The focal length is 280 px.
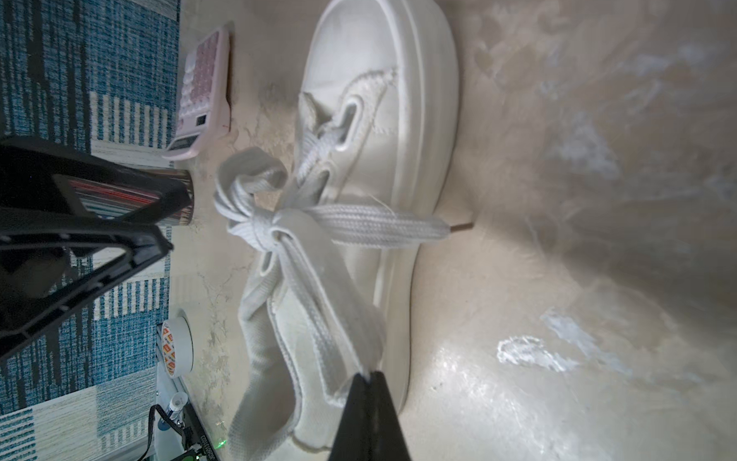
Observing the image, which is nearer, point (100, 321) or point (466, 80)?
point (466, 80)

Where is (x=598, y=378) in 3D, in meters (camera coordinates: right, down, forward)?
(0.095, 0.057, 0.115)

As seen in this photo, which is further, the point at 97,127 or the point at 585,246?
the point at 97,127

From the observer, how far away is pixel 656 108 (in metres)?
0.101

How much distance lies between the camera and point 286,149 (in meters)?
0.259

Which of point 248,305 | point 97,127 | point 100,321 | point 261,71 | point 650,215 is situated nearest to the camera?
point 650,215

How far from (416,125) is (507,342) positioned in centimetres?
10.8

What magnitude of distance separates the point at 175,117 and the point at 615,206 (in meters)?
0.657

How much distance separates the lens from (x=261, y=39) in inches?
10.96

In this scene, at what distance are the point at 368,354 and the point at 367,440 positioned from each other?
31 mm

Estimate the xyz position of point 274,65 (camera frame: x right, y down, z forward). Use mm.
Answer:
(-88, -145, 265)

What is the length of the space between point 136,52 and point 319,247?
1.916 ft

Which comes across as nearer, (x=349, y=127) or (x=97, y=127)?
(x=349, y=127)

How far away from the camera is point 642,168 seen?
104mm

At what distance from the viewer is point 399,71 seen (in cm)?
12.1

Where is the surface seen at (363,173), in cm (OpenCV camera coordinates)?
(-0.2, -2.4, 12.7)

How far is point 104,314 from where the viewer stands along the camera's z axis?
1.796 feet

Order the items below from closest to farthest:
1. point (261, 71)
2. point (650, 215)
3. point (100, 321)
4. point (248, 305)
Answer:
point (650, 215) → point (248, 305) → point (261, 71) → point (100, 321)

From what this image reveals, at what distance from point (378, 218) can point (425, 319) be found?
3.08 inches

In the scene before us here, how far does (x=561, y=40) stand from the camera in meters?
0.119

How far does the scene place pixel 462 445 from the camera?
0.513ft

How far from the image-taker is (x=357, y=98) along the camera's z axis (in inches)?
4.97

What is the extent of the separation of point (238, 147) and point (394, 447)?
1.078 feet
